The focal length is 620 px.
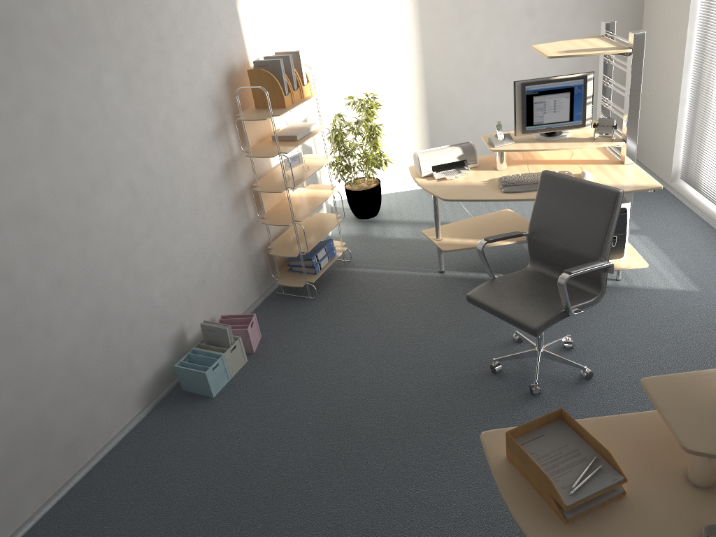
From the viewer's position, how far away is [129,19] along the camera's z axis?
10.9ft

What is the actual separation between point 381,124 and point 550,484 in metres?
4.49

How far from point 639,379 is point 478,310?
112 centimetres

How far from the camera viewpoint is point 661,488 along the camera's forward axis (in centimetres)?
191

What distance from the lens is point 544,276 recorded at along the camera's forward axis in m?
3.50

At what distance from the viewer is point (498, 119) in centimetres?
586

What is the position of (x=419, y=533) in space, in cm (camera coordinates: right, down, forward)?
(27, 117, 274)

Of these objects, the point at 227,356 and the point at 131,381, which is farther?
the point at 227,356

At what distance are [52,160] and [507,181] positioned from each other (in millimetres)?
2693

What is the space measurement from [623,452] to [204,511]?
1.97m

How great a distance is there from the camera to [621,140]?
407 cm

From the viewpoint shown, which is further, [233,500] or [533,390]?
[533,390]

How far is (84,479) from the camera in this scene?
331 cm

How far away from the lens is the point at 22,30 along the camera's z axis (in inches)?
111

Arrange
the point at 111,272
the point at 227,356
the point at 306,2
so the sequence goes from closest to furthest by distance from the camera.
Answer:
1. the point at 111,272
2. the point at 227,356
3. the point at 306,2

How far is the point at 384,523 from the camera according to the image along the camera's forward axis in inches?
111

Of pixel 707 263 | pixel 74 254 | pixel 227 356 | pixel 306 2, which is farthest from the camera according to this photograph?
pixel 306 2

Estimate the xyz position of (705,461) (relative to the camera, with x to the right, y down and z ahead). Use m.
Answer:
(1.03, 0.57, 1.84)

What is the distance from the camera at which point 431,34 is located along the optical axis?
216 inches

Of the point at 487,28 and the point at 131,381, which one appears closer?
the point at 131,381

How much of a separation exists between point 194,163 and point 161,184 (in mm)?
313

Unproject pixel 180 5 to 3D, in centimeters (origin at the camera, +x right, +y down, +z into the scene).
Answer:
(-105, -155, 365)

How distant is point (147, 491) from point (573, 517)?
2204 millimetres
